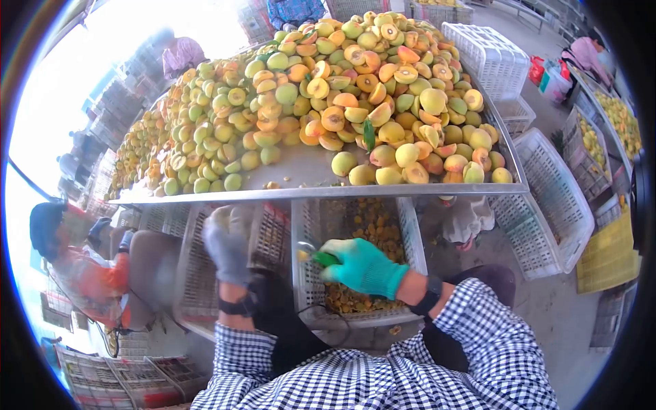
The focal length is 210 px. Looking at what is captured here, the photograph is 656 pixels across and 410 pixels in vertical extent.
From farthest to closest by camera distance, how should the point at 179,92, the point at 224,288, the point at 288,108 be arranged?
the point at 179,92
the point at 288,108
the point at 224,288

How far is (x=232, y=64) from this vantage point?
0.62 m

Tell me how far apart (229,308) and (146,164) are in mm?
1069

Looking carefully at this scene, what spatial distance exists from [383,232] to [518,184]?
539 millimetres

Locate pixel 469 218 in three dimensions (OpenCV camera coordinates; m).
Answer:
(0.442, 0.051, 0.544)

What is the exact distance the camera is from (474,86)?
0.48 meters

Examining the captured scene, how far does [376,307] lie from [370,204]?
0.42 m

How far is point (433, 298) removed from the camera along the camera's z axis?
232mm

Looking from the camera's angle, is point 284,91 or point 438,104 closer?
point 438,104

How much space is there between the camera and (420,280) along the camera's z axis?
0.841ft

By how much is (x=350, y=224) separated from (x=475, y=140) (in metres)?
0.58

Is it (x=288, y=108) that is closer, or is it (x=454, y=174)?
(x=454, y=174)

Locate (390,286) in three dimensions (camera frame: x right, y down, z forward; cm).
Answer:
(8.4, 11.3, 25.6)

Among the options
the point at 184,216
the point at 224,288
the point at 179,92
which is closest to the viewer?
the point at 224,288

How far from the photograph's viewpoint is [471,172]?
0.36 metres

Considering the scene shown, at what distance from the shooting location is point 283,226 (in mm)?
822

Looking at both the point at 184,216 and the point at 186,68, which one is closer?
the point at 184,216

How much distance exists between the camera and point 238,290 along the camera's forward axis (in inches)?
11.53

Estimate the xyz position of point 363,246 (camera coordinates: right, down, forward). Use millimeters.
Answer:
(51, 63, 292)

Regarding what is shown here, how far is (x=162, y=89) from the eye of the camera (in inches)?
102.16

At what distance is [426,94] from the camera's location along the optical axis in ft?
1.33

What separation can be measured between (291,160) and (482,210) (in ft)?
2.10

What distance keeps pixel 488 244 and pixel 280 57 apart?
102.6 centimetres
